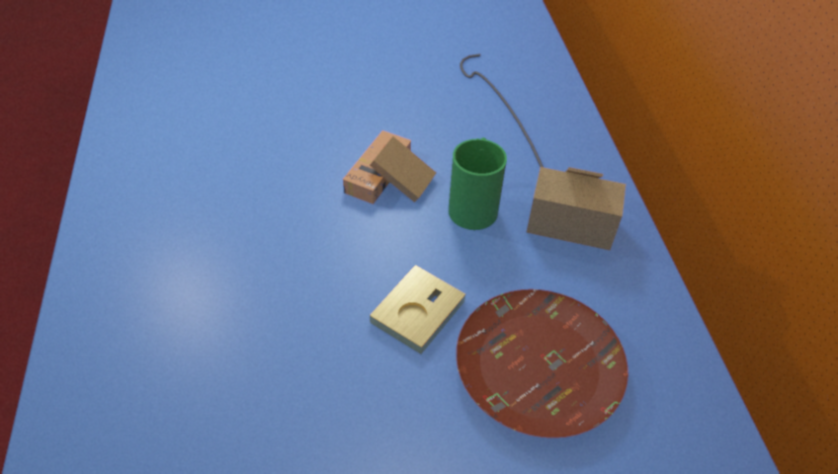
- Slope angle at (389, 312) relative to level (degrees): 0°
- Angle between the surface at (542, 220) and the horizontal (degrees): 90°
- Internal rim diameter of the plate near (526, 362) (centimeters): 20 cm
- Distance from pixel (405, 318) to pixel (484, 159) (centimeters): 25 cm
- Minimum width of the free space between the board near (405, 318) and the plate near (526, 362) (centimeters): 2 cm
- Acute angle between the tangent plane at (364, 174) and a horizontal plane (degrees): 0°
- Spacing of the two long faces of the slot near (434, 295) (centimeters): 1 cm
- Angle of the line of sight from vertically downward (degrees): 41°
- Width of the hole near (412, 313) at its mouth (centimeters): 4 cm
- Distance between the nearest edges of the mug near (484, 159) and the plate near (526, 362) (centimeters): 12 cm
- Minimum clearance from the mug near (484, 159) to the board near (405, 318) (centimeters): 10 cm
